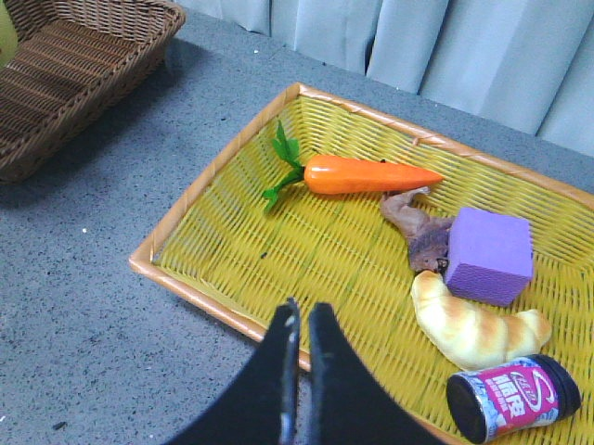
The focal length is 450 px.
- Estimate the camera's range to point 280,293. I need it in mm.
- 410mm
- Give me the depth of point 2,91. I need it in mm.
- 540mm
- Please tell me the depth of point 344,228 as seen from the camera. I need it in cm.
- 46.3cm
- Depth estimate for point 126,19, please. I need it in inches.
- 24.3in
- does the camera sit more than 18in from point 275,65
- yes
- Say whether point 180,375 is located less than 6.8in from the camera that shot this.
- no
